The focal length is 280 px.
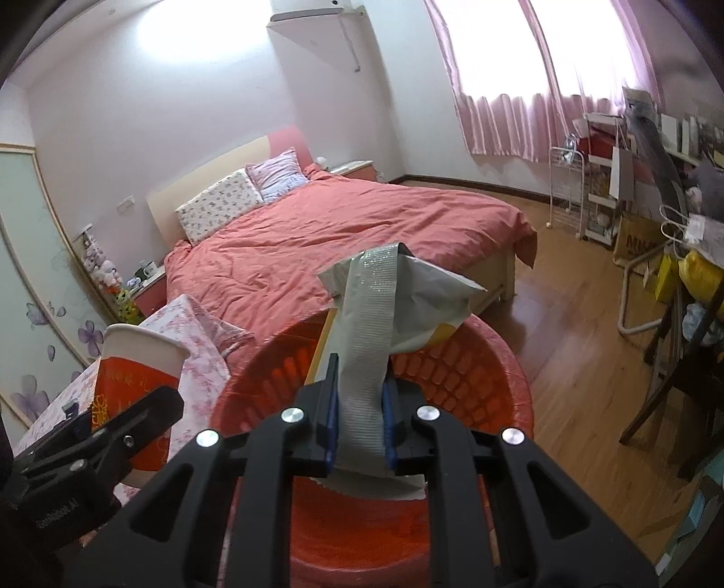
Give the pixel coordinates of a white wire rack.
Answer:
(570, 195)

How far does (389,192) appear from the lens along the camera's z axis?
1376mm

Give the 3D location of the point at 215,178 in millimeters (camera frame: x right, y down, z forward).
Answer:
(-1200, -972, 1940)

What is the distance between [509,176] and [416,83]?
1286 millimetres

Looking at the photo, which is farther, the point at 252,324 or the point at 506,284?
the point at 506,284

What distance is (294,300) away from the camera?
787mm

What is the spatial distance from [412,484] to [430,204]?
112.1 cm

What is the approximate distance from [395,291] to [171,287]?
1716 millimetres

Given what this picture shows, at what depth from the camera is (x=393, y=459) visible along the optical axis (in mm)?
66

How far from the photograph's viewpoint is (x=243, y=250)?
1.383 metres

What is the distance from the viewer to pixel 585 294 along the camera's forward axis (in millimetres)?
1040

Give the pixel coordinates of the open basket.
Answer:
[489, 389]

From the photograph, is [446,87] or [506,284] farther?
[446,87]

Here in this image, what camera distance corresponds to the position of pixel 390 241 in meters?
0.914

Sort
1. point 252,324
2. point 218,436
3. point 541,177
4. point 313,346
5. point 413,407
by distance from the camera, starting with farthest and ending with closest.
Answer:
1. point 541,177
2. point 252,324
3. point 313,346
4. point 413,407
5. point 218,436

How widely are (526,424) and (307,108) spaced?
9.283 ft

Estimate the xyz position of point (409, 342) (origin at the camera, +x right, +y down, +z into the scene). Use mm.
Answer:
(19, 19, 109)

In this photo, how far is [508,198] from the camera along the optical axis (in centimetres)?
204.0

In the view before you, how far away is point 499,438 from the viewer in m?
0.062
